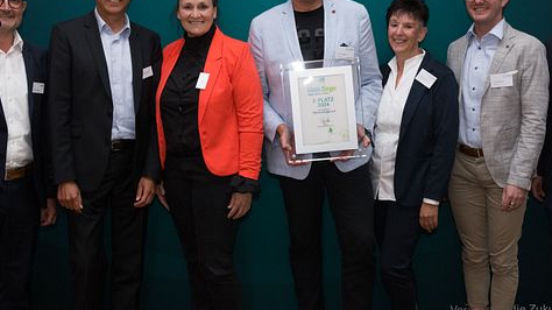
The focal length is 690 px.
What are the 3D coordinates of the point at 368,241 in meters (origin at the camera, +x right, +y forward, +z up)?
(0.41, 3.03, -0.38)

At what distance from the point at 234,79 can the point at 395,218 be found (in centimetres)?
93

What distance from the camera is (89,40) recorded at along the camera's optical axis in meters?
2.88

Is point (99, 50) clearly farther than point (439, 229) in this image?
No

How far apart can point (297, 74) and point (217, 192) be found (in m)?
0.61

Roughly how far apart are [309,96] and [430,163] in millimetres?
599

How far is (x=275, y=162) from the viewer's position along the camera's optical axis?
9.98 ft

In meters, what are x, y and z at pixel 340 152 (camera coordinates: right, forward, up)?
(0.28, 2.93, 0.01)

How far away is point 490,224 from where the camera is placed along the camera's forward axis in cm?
307

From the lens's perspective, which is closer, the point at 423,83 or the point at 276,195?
the point at 423,83

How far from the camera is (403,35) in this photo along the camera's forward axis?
2.90 metres

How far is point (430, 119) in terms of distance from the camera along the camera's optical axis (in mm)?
2904

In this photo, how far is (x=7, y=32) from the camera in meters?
2.77

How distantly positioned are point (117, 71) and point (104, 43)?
0.43ft

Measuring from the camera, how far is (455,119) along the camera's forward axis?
2.91m

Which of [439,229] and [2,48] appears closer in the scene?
[2,48]

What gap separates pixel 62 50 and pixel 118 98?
293 mm

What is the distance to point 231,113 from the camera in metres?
2.90

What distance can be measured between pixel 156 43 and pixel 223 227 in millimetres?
867

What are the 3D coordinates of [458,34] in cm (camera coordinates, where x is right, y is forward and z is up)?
(88, 332, 58)

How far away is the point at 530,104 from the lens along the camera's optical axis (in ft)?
9.38
